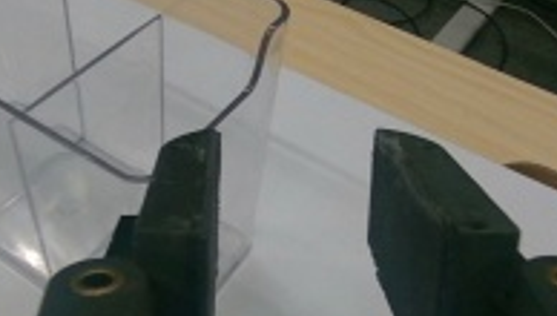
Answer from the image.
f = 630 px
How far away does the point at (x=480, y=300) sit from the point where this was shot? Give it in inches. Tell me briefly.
The point at (x=480, y=300) appears at a camera distance of 3.1in.
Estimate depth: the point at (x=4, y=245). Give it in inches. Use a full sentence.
In camera coordinates, the point at (x=4, y=245) has a depth of 8.2in.
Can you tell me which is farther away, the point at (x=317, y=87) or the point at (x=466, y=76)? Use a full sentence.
Between the point at (x=317, y=87) and the point at (x=466, y=76), the object deeper in the scene is the point at (x=466, y=76).
